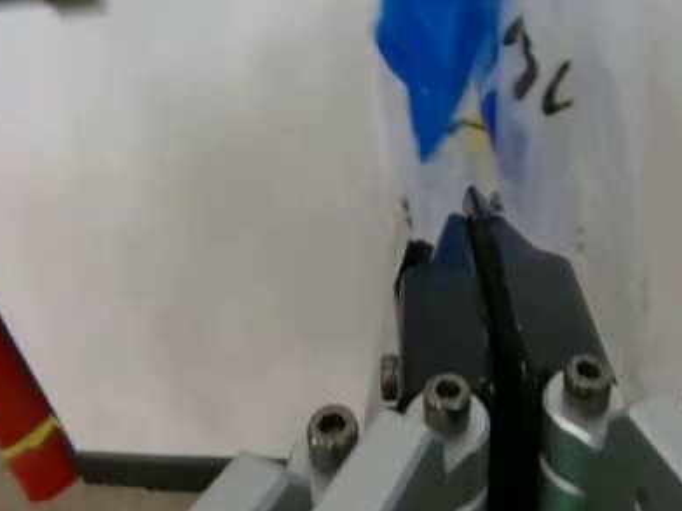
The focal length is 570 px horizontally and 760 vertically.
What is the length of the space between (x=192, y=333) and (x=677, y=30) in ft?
1.884

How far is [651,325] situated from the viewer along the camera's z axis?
1.454 ft

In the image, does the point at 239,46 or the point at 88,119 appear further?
the point at 88,119

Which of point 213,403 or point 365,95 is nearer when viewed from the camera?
point 365,95

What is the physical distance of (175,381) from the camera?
773mm

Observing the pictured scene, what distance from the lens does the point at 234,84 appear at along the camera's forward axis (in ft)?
1.766

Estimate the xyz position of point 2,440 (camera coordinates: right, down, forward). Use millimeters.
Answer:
(-546, 225, 997)

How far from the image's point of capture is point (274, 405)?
701mm

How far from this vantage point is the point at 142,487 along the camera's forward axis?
0.928 m

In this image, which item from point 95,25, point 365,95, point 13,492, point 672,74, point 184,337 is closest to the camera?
point 672,74

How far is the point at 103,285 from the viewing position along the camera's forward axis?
75.8 cm

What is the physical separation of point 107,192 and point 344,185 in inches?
12.23

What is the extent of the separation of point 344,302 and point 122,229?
0.286 m

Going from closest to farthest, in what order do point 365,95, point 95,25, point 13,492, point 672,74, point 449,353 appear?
point 449,353 < point 672,74 < point 365,95 < point 95,25 < point 13,492

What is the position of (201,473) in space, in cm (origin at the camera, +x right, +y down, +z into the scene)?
(-19.4, 22.9, 83.0)

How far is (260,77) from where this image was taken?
0.522 meters

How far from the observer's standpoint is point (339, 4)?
459 mm

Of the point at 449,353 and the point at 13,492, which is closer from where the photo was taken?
the point at 449,353

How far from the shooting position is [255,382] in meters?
0.700

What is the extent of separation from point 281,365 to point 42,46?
0.358 meters

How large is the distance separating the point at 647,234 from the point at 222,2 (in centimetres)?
38.7

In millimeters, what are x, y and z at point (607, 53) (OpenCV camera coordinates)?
(189, -108, 379)
